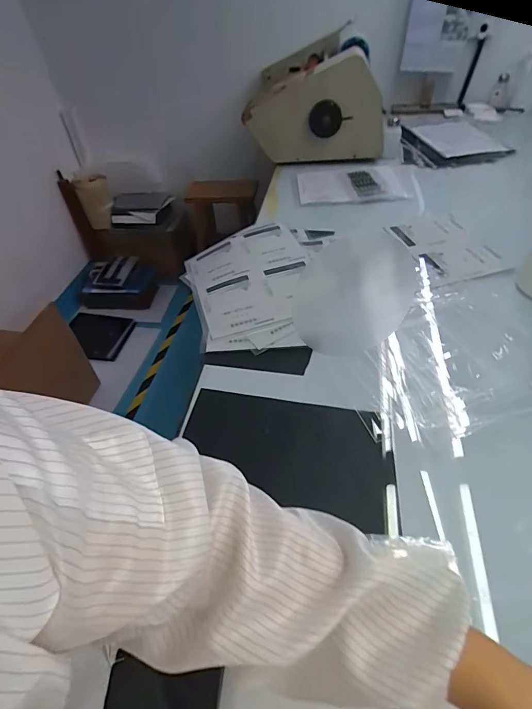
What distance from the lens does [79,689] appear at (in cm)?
29.9

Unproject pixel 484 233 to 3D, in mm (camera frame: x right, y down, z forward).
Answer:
(812, -450, 1476)

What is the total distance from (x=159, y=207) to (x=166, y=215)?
0.051 m

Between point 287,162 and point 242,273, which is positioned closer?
point 242,273

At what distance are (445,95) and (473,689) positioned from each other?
7.054 ft

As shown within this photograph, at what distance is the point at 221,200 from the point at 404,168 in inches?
32.58

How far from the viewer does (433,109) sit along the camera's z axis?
5.632ft

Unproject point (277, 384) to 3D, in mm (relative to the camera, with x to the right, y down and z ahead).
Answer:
(20, 52, 683)

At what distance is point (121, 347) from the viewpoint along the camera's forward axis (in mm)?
2195

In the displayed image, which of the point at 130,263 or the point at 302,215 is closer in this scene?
the point at 302,215

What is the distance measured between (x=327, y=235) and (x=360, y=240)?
9.7cm

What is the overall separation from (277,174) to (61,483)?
136.4 centimetres

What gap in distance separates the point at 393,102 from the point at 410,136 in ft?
0.952

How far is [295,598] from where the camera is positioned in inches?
9.72

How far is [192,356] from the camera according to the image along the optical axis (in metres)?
1.953

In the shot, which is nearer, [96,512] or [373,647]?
[96,512]

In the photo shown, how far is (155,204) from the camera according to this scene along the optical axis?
2.155 meters

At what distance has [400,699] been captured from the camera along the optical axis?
0.220 m

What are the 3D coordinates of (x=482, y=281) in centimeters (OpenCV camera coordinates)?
(47.4, -16.1, 86.9)

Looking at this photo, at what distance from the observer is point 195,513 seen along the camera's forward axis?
0.235 m

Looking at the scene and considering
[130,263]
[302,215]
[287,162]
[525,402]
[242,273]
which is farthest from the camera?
[130,263]

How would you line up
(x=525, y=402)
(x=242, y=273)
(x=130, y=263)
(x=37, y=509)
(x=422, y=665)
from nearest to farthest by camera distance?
(x=37, y=509) < (x=422, y=665) < (x=525, y=402) < (x=242, y=273) < (x=130, y=263)

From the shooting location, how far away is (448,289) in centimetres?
83.3
